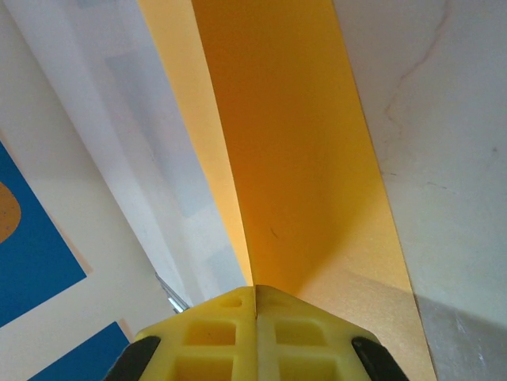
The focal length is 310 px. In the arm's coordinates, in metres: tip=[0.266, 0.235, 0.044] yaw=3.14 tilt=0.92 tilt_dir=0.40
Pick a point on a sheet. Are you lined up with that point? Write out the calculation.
Sheet: at (293, 158)
Going straight down, the gripper lands at: (314, 256)
Gap right in the picture ≈ -0.015 m
Gap up in the picture ≈ 0.033 m
Picture right, in the arm's axes = (cos(yaw), sin(yaw)) = (cos(3.14), sin(3.14)) = (-1.000, 0.002)
Picture up, in the arm's axes = (-sin(yaw), cos(yaw)) = (-0.002, -1.000)
Move = gap right · picture right + gap up · picture up = -0.015 · (-1.000, 0.002) + 0.033 · (-0.002, -1.000) = (0.015, -0.033) m
Goal = tip + move = (0.266, 0.235) + (0.015, -0.033) = (0.281, 0.202) m
Distance to move = √(0.015² + (-0.033)²) = 0.036 m
Lined up (within 0.02 m)? 0.036 ≥ 0.02, so no
